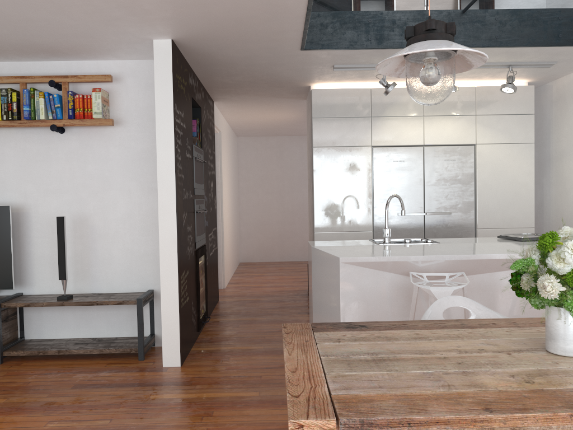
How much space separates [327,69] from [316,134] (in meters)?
0.77

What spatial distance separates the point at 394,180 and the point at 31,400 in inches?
152

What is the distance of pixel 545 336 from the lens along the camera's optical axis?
1777 mm

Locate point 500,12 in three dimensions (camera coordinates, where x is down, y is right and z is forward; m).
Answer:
(-1.67, 1.76, 4.08)

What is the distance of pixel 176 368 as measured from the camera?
3804 millimetres

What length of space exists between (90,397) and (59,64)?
2.78 metres

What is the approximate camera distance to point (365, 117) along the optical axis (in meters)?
5.34

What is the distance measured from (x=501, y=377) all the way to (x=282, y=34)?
2.93 m

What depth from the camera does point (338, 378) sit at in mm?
1539

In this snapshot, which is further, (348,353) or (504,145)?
(504,145)

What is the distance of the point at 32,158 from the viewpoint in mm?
4304

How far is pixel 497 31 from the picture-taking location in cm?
409

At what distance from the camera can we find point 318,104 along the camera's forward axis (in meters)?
5.30

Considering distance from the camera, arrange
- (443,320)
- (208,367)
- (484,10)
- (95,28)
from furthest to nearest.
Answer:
(484,10) > (208,367) > (95,28) > (443,320)

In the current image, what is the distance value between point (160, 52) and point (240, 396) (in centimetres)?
255

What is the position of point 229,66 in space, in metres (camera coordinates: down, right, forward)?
(-1.37, -0.53, 4.56)

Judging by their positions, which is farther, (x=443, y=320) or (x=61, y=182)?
(x=61, y=182)

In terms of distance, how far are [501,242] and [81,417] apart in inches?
128

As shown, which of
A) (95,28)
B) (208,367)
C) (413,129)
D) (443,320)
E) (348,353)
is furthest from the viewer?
(413,129)

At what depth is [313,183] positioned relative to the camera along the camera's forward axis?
17.5 ft

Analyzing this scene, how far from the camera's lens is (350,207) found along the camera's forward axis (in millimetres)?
5346

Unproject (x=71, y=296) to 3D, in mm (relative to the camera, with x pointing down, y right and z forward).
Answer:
(678, -1788, 4134)
